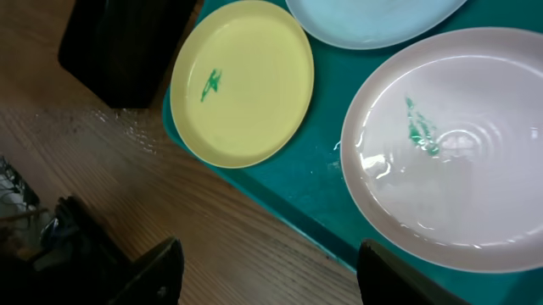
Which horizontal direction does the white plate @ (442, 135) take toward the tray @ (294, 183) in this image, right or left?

Left

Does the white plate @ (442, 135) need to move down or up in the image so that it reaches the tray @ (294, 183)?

Down

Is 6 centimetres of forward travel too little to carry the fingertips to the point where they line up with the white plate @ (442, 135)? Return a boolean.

True

